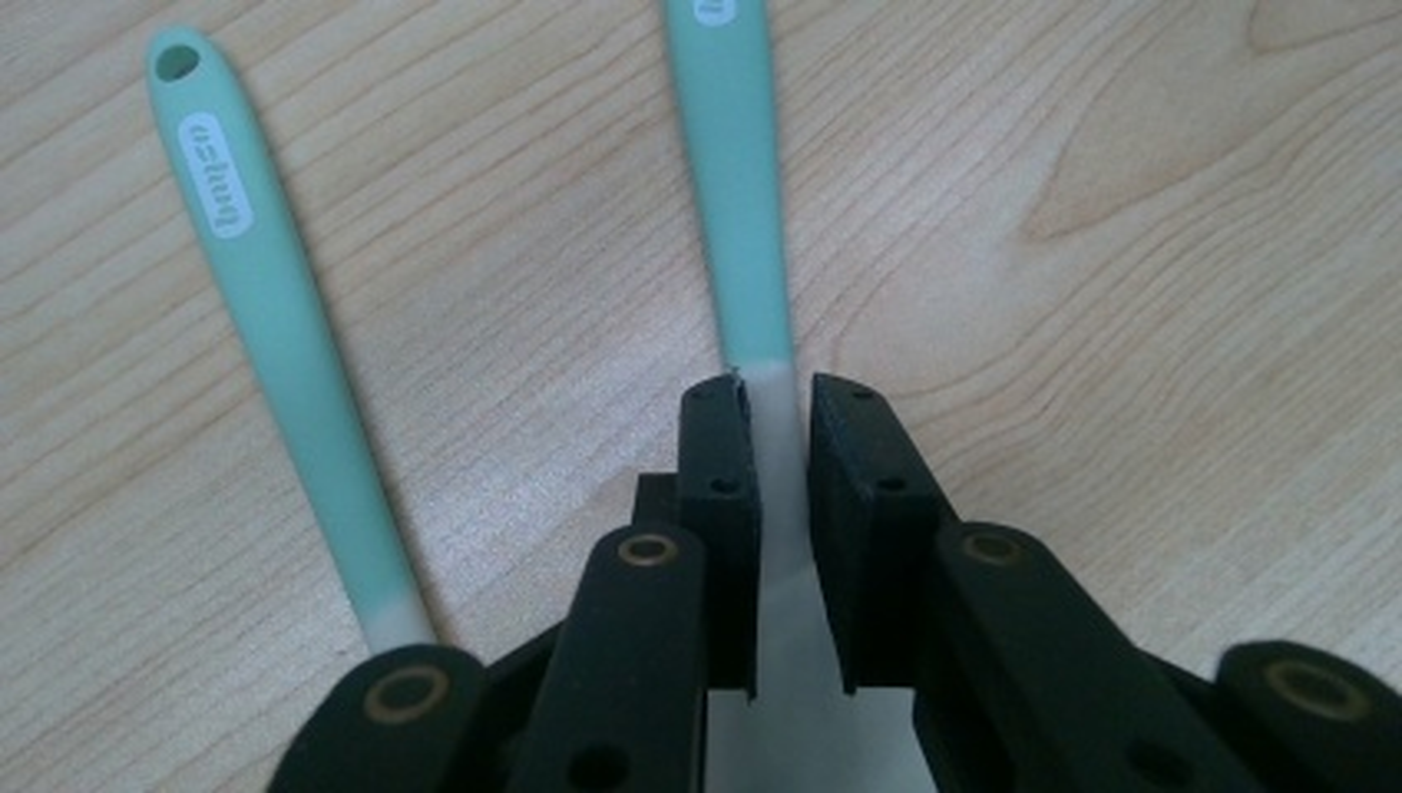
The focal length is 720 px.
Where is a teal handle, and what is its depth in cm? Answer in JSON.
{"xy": [206, 123], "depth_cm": 12.0}
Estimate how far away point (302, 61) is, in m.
0.130
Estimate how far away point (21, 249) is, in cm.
12.4
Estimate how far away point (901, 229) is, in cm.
12.1
